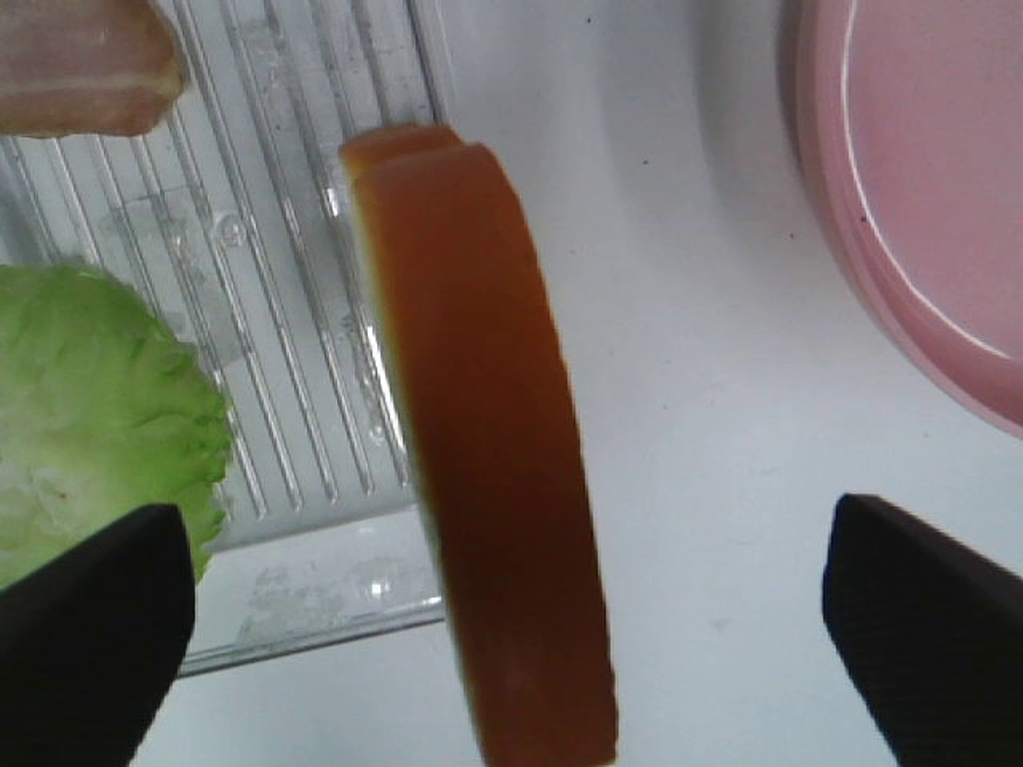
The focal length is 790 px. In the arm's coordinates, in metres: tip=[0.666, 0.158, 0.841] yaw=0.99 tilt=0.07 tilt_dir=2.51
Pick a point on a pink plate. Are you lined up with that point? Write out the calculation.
Pink plate: pixel (911, 83)
Spot straight below the gripper: (507, 555)
Error right in the picture ≈ 0.108 m
Error up in the picture ≈ 0.072 m
Picture right, in the arm's axes = (cos(yaw), sin(yaw)) = (cos(0.99), sin(0.99)) = (0.549, 0.836)
Picture up, in the arm's axes = (-sin(yaw), cos(yaw)) = (-0.836, 0.549)
Move = error right · picture right + error up · picture up = 0.108 · (0.549, 0.836) + 0.072 · (-0.836, 0.549) = (-0.001, 0.130) m
Goal = tip + move = (0.666, 0.158) + (-0.001, 0.130) = (0.665, 0.288) m
Distance to move = √((-0.001)² + 0.130²) = 0.130 m
Lined up (within 0.02 m)? 0.130 ≥ 0.02, so no
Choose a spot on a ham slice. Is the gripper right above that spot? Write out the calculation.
Ham slice: pixel (87, 64)
Spot straight below the gripper: (507, 555)
Error right in the picture ≈ -0.107 m
Error up in the picture ≈ 0.073 m
Picture right, in the arm's axes = (cos(yaw), sin(yaw)) = (cos(0.99), sin(0.99)) = (0.549, 0.836)
Picture up, in the arm's axes = (-sin(yaw), cos(yaw)) = (-0.836, 0.549)
Move = error right · picture right + error up · picture up = -0.107 · (0.549, 0.836) + 0.073 · (-0.836, 0.549) = (-0.120, -0.049) m
Goal = tip + move = (0.666, 0.158) + (-0.120, -0.049) = (0.546, 0.109) m
Distance to move = √((-0.120)² + (-0.049)²) = 0.130 m
Lined up (within 0.02 m)? 0.130 ≥ 0.02, so no
